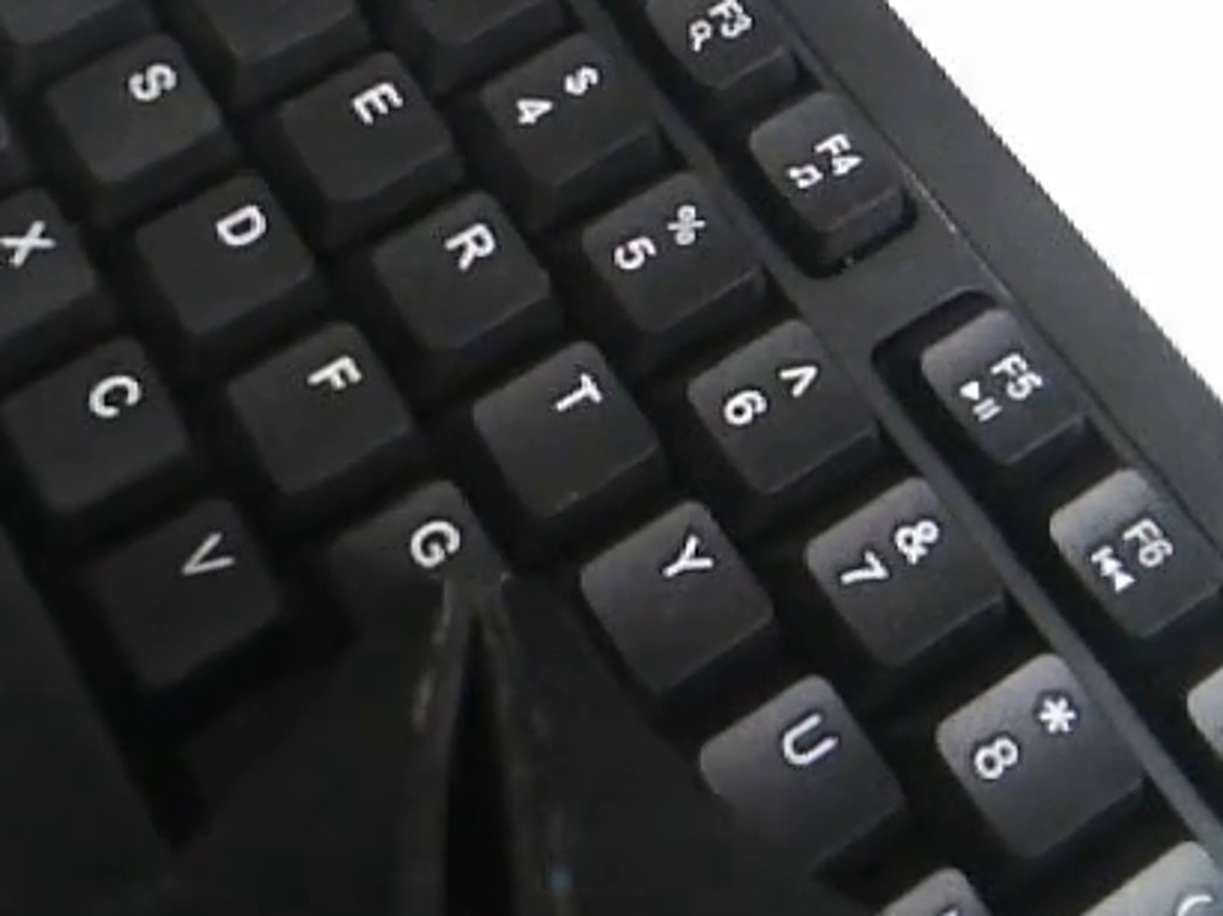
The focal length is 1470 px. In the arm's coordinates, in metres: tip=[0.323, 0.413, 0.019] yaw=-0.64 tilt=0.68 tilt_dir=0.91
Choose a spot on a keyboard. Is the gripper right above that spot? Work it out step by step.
Keyboard: at (132, 171)
Where the gripper would land: (464, 771)
Error right in the picture: about -0.034 m
Error up in the picture: about 0.057 m
Picture right, in the arm's axes = (cos(yaw), sin(yaw)) = (cos(-0.64), sin(-0.64)) = (0.802, -0.597)
Picture up, in the arm's axes = (-sin(yaw), cos(yaw)) = (0.597, 0.802)
Move = error right * picture right + error up * picture up = -0.034 * (0.802, -0.597) + 0.057 * (0.597, 0.802) = (0.007, 0.066) m
Target = tip + move = (0.323, 0.413) + (0.007, 0.066) = (0.330, 0.479) m
Length of the move = sqrt(0.007^2 + 0.066^2) = 0.066 m
Lined up (within 0.02 m)? 0.066 >= 0.02, so no
